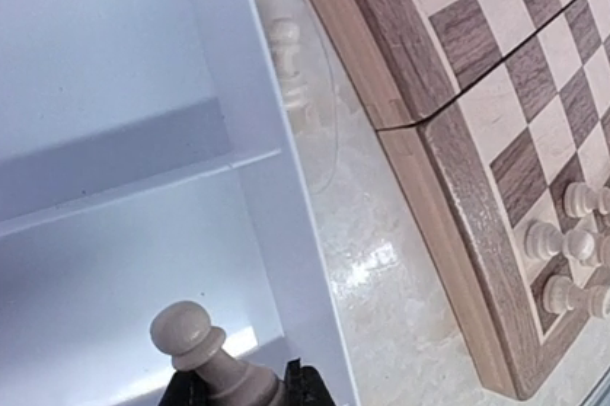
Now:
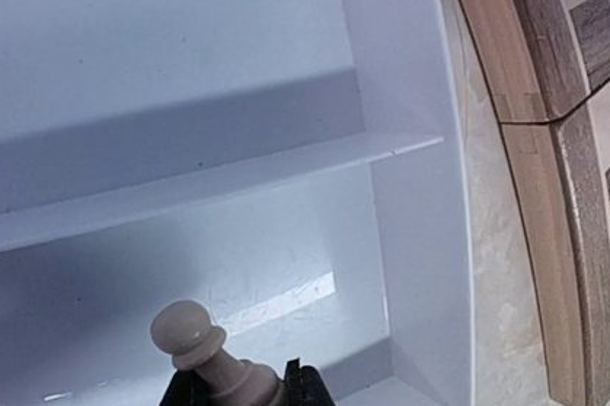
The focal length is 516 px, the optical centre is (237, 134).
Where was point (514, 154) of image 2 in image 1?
[394, 158]
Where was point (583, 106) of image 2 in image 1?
[452, 105]
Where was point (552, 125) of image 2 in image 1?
[418, 126]
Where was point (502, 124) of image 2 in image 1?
[378, 131]
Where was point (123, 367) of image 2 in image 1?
[38, 369]
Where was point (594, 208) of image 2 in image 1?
[480, 199]
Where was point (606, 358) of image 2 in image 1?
[527, 342]
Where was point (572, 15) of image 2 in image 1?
[433, 21]
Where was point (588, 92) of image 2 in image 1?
[458, 91]
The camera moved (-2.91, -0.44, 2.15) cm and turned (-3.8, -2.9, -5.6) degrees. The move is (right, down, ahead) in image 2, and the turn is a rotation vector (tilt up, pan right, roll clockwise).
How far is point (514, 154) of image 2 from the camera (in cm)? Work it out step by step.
In image 1: (394, 158)
Lens distortion: too large to triangulate
Depth ≈ 16.0 cm
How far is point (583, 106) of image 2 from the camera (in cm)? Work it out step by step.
In image 1: (452, 105)
Lens distortion: too large to triangulate
Depth ≈ 14.4 cm
